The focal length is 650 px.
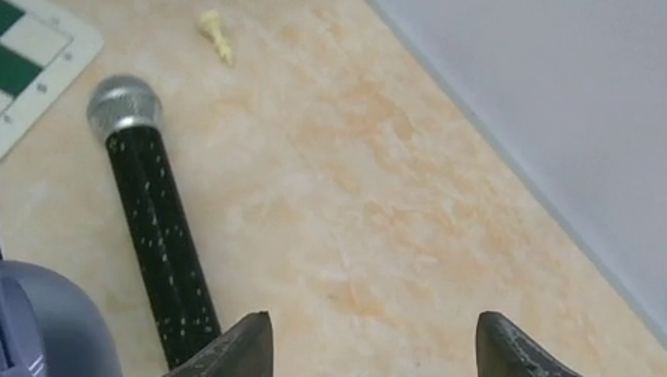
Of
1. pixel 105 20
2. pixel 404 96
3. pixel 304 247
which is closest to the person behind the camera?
pixel 304 247

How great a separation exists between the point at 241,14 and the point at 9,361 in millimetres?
527

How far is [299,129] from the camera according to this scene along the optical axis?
0.582 m

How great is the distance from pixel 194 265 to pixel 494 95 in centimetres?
39.4

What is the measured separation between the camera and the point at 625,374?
59.0cm

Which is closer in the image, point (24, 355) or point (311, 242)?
point (24, 355)

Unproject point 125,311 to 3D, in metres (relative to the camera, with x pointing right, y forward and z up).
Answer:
(-0.138, 0.443, -0.083)

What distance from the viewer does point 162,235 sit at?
0.446 meters

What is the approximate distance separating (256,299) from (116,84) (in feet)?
0.592

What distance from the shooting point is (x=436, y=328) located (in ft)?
1.745

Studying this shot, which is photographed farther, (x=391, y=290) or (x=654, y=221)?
(x=654, y=221)

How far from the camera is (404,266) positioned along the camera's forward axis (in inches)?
21.75

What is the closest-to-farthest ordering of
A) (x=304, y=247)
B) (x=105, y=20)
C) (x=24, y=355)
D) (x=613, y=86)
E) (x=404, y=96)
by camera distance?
(x=24, y=355) → (x=304, y=247) → (x=105, y=20) → (x=613, y=86) → (x=404, y=96)

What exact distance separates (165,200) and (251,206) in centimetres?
8.3

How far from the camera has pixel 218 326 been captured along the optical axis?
0.434m

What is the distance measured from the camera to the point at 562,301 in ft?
1.983

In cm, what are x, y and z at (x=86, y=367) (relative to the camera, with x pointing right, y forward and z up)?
(-5.0, 13.5, -3.7)

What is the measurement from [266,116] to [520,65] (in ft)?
0.877

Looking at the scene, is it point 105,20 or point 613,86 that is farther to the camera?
point 613,86

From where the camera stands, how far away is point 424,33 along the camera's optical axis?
2.356 feet

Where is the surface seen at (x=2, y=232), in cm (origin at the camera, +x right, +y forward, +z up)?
(-21.4, 44.1, -2.9)

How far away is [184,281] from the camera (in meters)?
0.434
